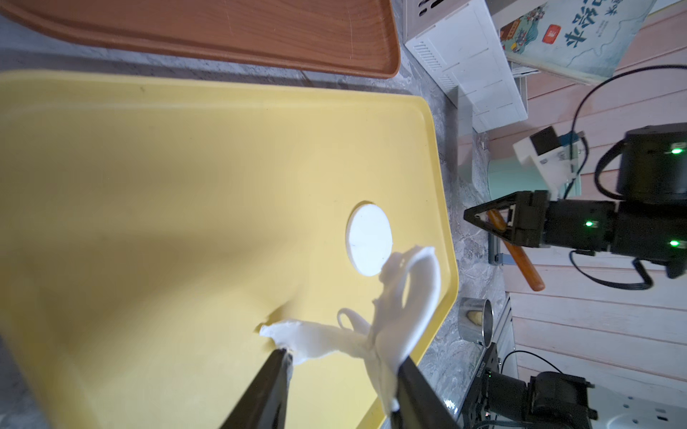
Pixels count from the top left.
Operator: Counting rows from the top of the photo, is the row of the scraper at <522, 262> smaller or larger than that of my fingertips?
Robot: Smaller.
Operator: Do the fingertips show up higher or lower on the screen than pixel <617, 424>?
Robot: Higher.
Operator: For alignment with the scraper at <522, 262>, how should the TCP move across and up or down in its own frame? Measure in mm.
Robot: Right 235 mm, down 96 mm.
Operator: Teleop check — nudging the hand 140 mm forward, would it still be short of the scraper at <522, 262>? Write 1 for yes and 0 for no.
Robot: 1
